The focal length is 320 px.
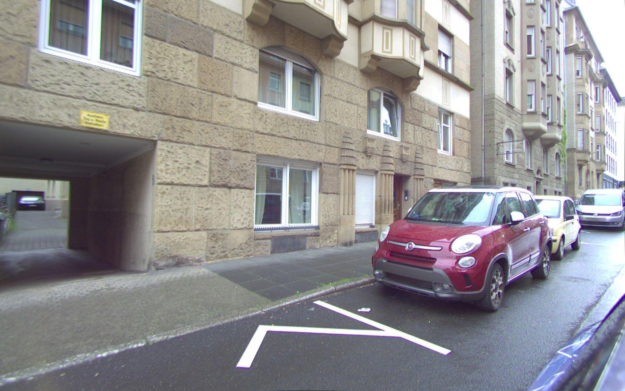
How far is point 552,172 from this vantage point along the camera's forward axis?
23267mm

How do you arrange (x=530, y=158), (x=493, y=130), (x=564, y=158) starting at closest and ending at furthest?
(x=493, y=130) → (x=530, y=158) → (x=564, y=158)

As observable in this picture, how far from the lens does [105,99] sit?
5315 mm

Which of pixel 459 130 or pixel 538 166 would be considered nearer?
pixel 459 130

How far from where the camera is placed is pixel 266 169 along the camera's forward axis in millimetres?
9959

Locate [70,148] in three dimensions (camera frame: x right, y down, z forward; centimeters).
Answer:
(-536, -93, 727)

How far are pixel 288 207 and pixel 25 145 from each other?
5794mm

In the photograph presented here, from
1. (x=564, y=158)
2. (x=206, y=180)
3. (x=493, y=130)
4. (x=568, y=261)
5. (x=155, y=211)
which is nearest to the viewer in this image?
(x=155, y=211)

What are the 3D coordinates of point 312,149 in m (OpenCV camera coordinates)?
(0.11, -1.04, 8.25)

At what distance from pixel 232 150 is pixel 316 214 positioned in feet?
9.49

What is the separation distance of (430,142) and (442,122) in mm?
1770

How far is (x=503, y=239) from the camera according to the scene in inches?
172

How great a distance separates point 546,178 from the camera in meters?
22.3

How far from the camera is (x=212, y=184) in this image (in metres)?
6.53

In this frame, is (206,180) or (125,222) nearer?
(206,180)

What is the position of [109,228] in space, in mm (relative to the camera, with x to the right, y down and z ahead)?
(-5559, 994, 9058)

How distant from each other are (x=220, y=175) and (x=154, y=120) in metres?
1.56

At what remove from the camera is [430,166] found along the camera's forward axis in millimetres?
12160

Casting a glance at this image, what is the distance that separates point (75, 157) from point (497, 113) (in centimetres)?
1813

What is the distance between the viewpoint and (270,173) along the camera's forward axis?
11.2 meters

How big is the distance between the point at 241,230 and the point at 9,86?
4.29 m

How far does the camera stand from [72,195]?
1257 centimetres

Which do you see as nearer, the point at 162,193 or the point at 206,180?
the point at 162,193
